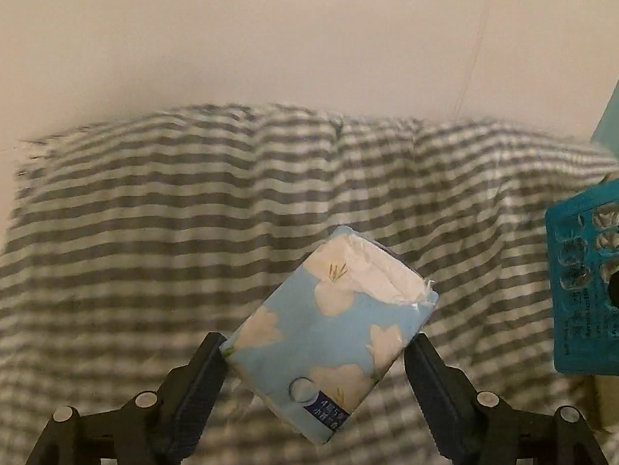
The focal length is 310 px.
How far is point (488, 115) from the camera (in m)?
0.33
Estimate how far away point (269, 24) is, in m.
0.22
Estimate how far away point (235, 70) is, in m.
0.26
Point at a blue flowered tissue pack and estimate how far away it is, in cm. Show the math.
Pixel: (326, 336)
Opposite edges: (281, 285), (383, 375)
Apparent size = sqrt((383 - 281)**2 + (375 - 285)**2) = 136 px
Real size ~ 5.3 cm
Depth = focal length * real size / apparent size = 310 * 5.3 / 136 = 12.1 cm
